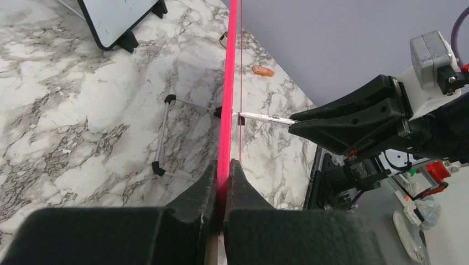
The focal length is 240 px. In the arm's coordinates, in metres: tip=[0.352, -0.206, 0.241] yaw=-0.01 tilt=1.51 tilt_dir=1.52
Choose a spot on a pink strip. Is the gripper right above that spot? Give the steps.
Pink strip: pixel (227, 109)
Spot straight below the gripper: (125, 236)
Error right in the image ≈ -0.017 m (measured parallel to the ground, though from here the point appears right of the landing spot)
Error up in the image ≈ 0.018 m
Image right, in the arm's axes = (cos(yaw), sin(yaw)) = (cos(-0.01), sin(-0.01)) = (1.000, -0.010)
Image up, in the arm's axes = (-sin(yaw), cos(yaw)) = (0.010, 1.000)
Move = error right · image right + error up · image up = -0.017 · (1.000, -0.010) + 0.018 · (0.010, 1.000) = (-0.017, 0.018) m
Goal = tip + move = (0.352, -0.206) + (-0.017, 0.018) = (0.335, -0.188) m
Distance to move = √((-0.017)² + 0.018²) = 0.025 m
Lined up (within 0.02 m)? 0.025 ≥ 0.02, so no
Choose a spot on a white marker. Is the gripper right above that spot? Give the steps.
White marker: pixel (269, 118)
Spot straight below the gripper: (125, 236)
Error right in the image ≈ 0.110 m
Error up in the image ≈ 0.134 m
Image right, in the arm's axes = (cos(yaw), sin(yaw)) = (cos(-0.01), sin(-0.01)) = (1.000, -0.010)
Image up, in the arm's axes = (-sin(yaw), cos(yaw)) = (0.010, 1.000)
Move = error right · image right + error up · image up = 0.110 · (1.000, -0.010) + 0.134 · (0.010, 1.000) = (0.111, 0.133) m
Goal = tip + move = (0.352, -0.206) + (0.111, 0.133) = (0.463, -0.073) m
Distance to move = √(0.111² + 0.133²) = 0.173 m
Lined up (within 0.02 m)? 0.173 ≥ 0.02, so no
